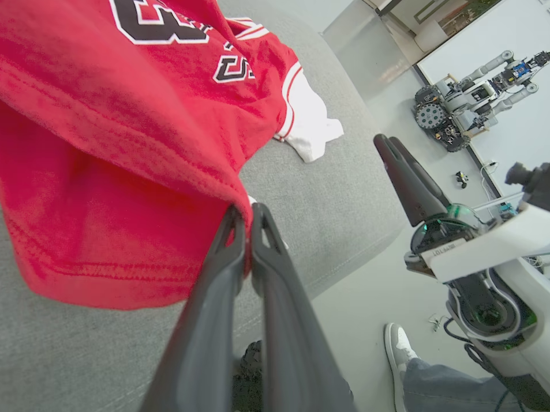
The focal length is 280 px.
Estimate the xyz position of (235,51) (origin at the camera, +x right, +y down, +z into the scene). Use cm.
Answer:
(-3.8, -15.3, 26.8)

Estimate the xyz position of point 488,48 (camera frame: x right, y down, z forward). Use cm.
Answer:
(231.9, -171.6, 318.0)

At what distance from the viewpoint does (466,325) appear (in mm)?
229

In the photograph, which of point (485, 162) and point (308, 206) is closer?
point (308, 206)

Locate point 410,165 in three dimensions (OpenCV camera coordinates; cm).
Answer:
(10.8, -3.3, 23.8)

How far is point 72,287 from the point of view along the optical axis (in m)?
0.136

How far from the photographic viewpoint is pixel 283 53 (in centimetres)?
35.3

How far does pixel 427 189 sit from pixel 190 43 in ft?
0.739

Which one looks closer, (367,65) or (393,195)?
(393,195)

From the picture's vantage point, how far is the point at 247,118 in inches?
10.45

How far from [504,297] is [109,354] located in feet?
0.873

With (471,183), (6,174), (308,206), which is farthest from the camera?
(471,183)

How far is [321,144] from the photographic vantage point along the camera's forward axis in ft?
1.149

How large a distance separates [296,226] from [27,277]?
0.233 metres

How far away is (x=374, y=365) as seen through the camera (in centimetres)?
85.6

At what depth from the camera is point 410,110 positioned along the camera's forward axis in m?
2.664

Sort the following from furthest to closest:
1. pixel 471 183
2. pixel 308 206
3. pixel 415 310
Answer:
pixel 471 183, pixel 415 310, pixel 308 206

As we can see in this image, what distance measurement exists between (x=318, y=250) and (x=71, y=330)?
0.809 feet

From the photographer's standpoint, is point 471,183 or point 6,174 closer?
point 6,174

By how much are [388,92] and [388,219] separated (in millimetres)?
2376

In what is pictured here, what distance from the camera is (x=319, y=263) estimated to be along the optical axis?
327 millimetres

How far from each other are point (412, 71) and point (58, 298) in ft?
13.716

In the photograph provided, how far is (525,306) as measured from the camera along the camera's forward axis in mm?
214
